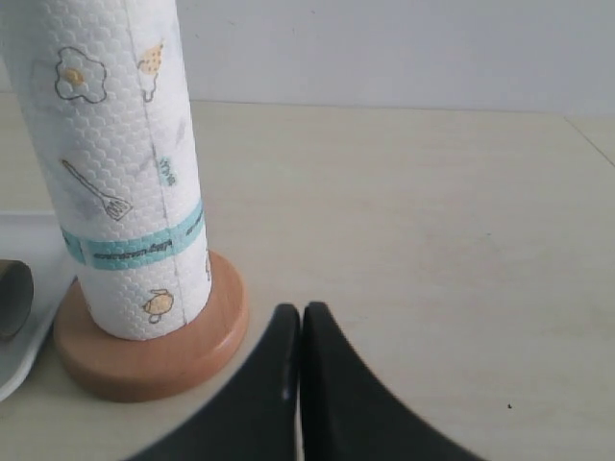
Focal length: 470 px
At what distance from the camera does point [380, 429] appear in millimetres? 66 millimetres
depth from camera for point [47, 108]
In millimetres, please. 196 millimetres
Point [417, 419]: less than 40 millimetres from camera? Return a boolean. false
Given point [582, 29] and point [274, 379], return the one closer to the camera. point [274, 379]
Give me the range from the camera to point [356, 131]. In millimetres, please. 606 millimetres
